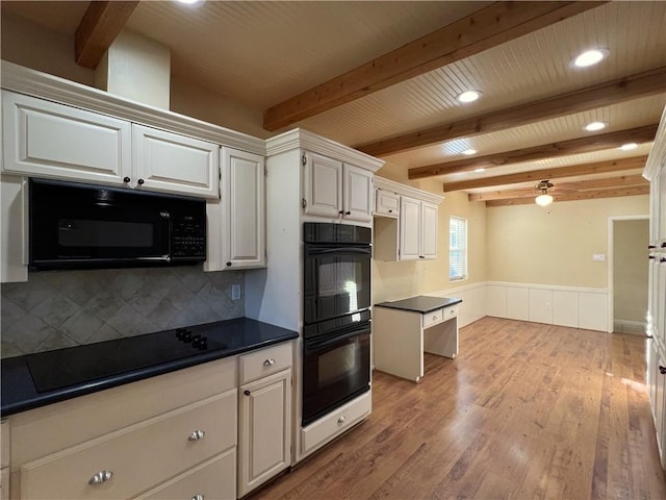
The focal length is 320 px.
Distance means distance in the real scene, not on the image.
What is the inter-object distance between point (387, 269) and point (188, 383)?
308cm

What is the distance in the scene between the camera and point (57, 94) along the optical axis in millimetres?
1513

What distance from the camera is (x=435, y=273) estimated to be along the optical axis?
17.6 feet

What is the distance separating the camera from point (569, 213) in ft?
20.7

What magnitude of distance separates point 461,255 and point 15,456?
636cm

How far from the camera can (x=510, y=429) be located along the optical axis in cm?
273

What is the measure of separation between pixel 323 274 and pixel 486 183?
4.02m

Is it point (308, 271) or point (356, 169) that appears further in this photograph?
point (356, 169)

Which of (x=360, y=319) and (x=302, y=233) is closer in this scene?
(x=302, y=233)

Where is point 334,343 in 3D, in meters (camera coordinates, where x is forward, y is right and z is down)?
(2.46, 0.01, 0.72)

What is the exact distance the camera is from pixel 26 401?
120 cm

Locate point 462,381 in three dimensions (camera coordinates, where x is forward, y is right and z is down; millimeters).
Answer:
(3732, 1519, 1543)

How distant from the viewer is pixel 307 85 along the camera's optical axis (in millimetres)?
2426

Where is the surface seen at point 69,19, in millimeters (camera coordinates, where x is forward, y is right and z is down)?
(1707, -1414, -1236)

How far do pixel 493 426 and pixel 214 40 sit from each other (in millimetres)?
3614

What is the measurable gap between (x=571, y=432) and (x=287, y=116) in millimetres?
3573

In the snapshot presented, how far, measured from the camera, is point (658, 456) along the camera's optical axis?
2367 millimetres

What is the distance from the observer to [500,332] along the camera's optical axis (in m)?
5.86

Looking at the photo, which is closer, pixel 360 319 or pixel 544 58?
pixel 544 58

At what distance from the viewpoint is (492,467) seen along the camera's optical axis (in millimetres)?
2279

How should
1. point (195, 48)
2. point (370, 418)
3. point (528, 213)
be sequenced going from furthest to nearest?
1. point (528, 213)
2. point (370, 418)
3. point (195, 48)

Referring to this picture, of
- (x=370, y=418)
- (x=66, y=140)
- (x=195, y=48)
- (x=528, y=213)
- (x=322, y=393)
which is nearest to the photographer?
(x=66, y=140)

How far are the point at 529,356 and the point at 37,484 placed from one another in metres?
5.22
